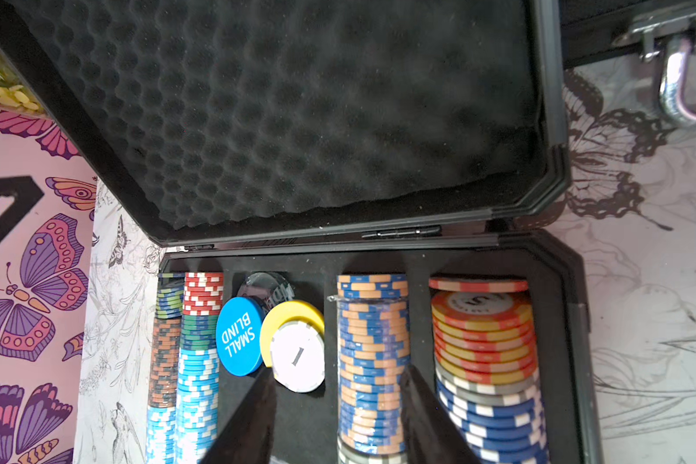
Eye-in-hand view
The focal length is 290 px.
The shiny metal handle located at (681, 115) sits 18 centimeters from the gripper's fingertips.
